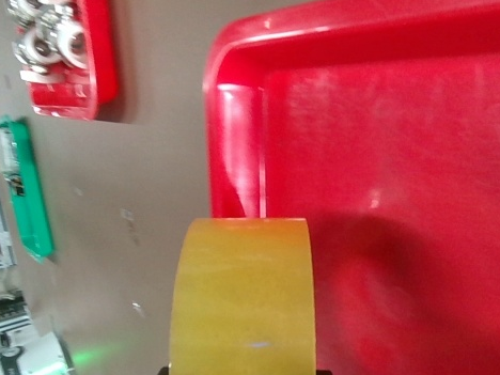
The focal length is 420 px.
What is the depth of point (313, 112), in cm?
22.8
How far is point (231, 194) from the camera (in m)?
0.268
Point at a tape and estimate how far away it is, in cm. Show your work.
Position in the image: (244, 342)
Edges: (170, 350), (315, 343)
Span in the image = √((315 - 170)² + (350 - 343)²) = 145 px
True span ≈ 4.9 cm
Depth = focal length · true span / span in the image = 420 · 4.9 / 145 = 14.2 cm
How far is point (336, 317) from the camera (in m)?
0.251
